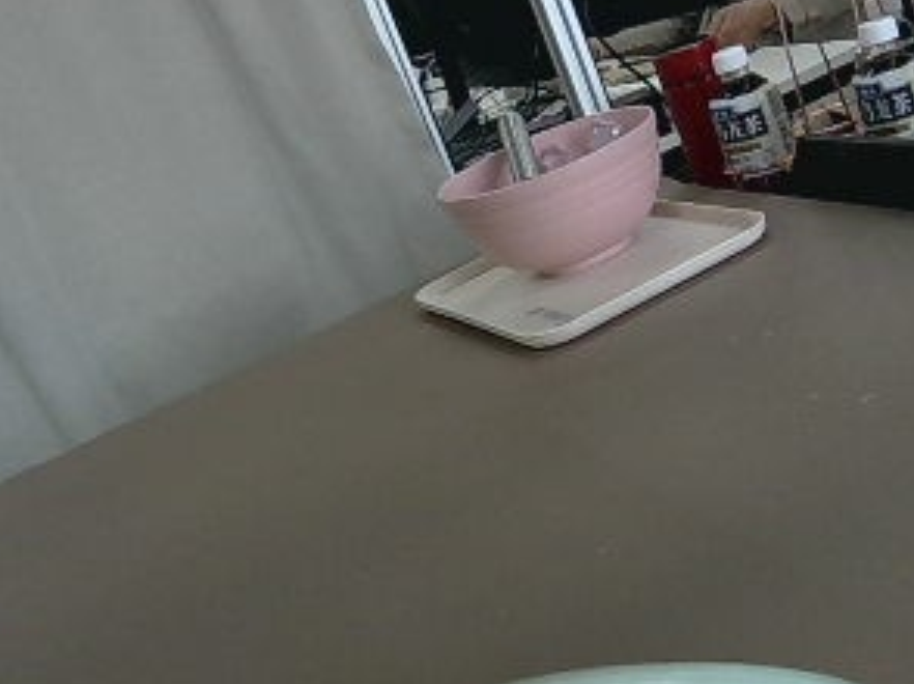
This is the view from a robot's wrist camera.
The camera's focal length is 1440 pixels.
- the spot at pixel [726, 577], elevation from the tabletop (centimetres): 0.0
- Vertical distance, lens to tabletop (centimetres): 30.8
